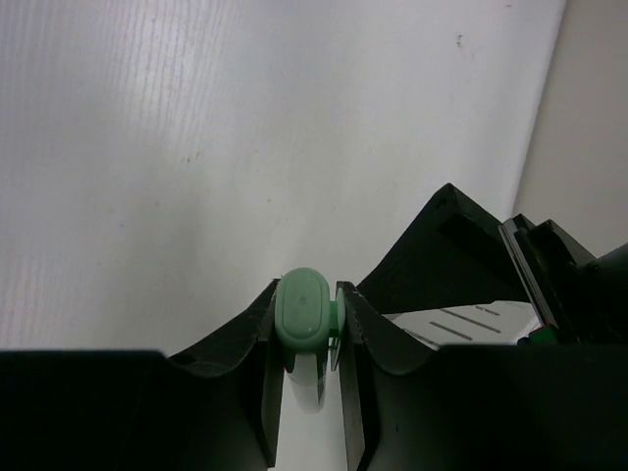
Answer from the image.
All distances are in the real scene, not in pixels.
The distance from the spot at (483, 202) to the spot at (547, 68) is 27.6 cm.
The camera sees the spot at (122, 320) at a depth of 24.4 cm.
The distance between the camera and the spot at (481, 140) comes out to 52.6 cm.
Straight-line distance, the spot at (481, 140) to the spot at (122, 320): 48.7 cm.
